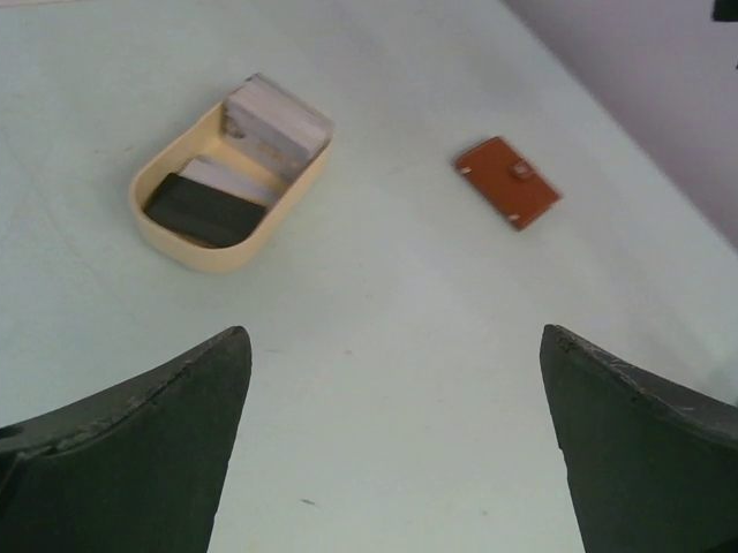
From which side should air be blown at the card holder at column 494, row 167 to move it toward the photo's middle, left or right?
1: right
2: left
=> 1
In a horizontally flipped, selfie-style version of this photo, is the card holder at column 494, row 167 on the right or left?
1: left
2: right
=> 1
